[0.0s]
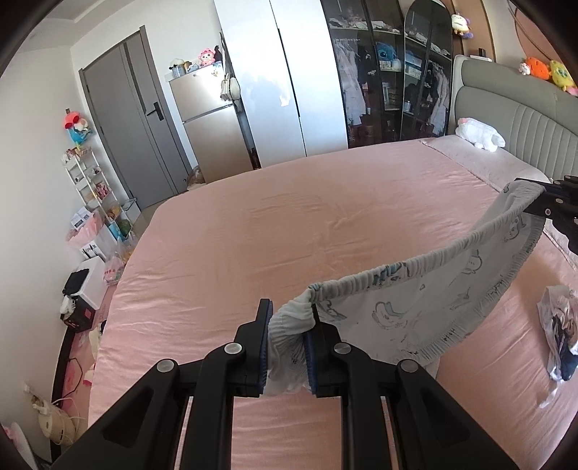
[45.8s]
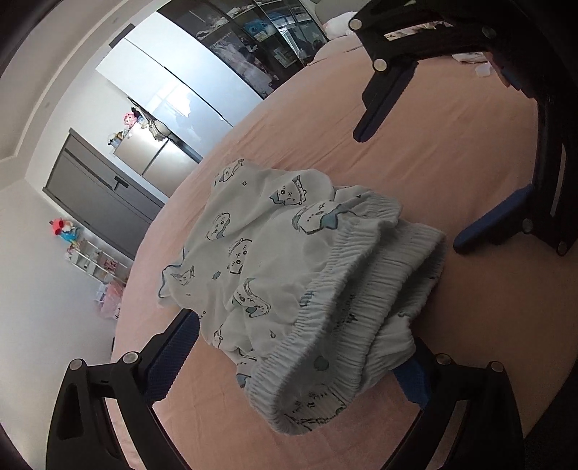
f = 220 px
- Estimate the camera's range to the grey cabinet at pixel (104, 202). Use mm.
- 1993 mm
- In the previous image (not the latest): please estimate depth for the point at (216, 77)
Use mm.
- 1252 mm
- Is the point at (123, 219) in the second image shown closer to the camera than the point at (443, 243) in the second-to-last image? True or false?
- False
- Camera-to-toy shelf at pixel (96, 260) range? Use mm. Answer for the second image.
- 1817 mm
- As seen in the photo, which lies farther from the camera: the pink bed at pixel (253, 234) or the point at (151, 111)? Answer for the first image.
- The point at (151, 111)
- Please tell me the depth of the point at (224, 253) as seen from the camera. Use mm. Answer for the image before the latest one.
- 591 mm
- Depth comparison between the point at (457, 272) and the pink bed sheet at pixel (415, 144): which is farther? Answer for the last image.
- The pink bed sheet at pixel (415, 144)
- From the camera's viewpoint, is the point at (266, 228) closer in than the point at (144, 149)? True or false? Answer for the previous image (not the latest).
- True
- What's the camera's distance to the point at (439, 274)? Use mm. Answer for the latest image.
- 103 mm
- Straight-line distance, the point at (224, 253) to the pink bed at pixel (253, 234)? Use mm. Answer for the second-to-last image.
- 97 mm
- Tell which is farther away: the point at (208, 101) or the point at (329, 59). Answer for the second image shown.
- The point at (208, 101)
